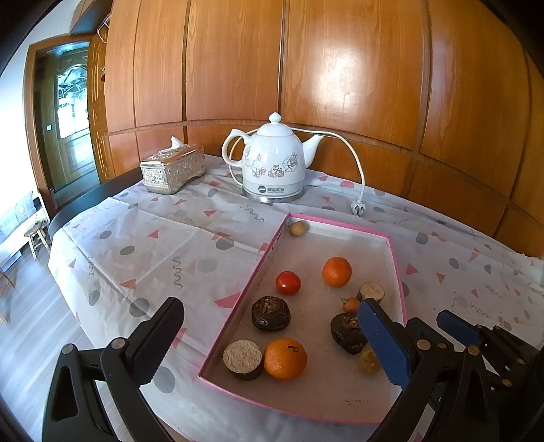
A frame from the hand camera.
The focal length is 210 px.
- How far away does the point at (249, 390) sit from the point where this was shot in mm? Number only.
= 153
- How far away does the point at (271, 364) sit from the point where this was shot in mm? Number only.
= 152
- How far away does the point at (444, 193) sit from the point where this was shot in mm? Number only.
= 412
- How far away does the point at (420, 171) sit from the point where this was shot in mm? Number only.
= 423
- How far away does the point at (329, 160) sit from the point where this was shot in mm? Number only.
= 524
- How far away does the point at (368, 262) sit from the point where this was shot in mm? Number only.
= 302
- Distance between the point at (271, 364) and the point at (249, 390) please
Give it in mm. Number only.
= 40
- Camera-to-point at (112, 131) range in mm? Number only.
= 839
